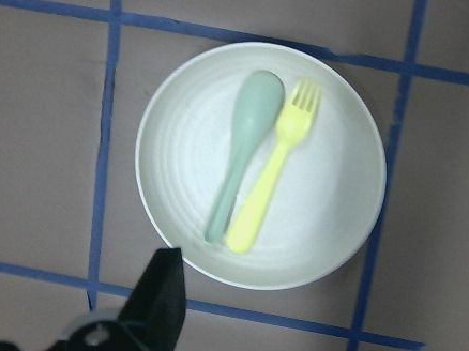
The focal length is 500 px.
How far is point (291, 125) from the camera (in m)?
0.396
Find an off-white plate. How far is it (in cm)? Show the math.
Position in the image: (327, 200)
Edges: (136, 166), (384, 166)
Size in the image = 384 − 136 = 248 px
True size ≈ 19.9 cm
Depth = focal length × true size / size in the image = 500 × 19.9 / 248 = 40.1 cm
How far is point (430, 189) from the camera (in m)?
0.419
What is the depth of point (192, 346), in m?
0.459
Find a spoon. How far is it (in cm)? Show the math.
Position in the image: (260, 96)
Edges: (205, 228), (271, 72)
Size in the image = √((271 − 205)² + (228 − 72)²) = 169 px
True size ≈ 14.3 cm
Depth = focal length × true size / size in the image = 500 × 14.3 / 169 = 42.3 cm
